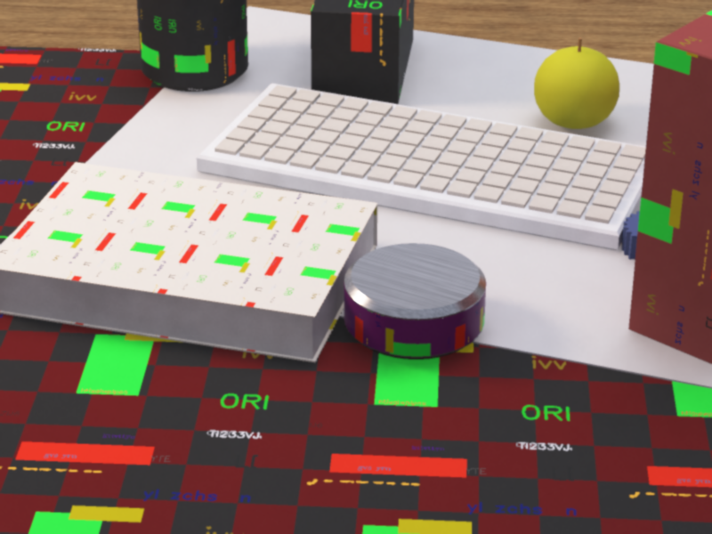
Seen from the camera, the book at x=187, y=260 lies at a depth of 1109 mm.
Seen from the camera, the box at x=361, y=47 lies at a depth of 1348 mm.
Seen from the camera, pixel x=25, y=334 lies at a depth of 1098 mm.
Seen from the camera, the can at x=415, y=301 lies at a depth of 1063 mm.
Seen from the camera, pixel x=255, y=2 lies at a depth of 3188 mm.
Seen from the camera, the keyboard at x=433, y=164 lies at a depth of 1258 mm.
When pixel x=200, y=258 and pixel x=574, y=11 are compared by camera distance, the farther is pixel x=574, y=11.
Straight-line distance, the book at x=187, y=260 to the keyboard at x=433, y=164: 226 mm.
